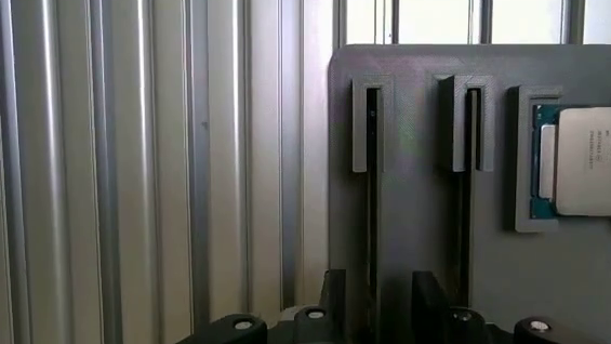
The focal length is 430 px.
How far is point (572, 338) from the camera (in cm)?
9.7
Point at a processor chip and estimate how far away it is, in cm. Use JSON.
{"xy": [603, 160], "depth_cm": 16.3}
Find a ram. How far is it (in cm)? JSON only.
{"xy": [371, 222], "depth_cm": 17.1}
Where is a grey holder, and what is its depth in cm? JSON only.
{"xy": [410, 167], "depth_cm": 17.7}
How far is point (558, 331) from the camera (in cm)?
10.1
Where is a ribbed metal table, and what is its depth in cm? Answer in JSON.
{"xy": [161, 167], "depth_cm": 18.6}
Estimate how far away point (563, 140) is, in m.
0.162
